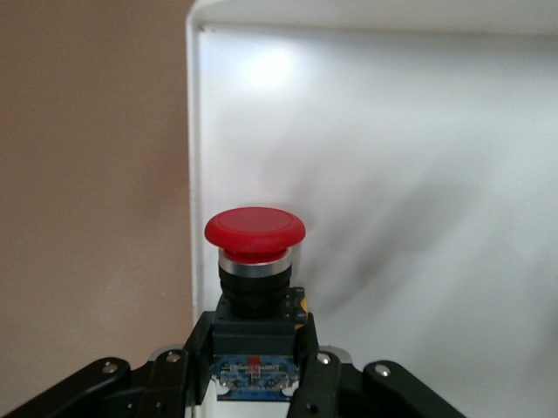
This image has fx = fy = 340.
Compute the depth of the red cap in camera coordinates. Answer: Approximately 12.4 cm.
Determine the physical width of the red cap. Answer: My estimate is 3.8 cm.
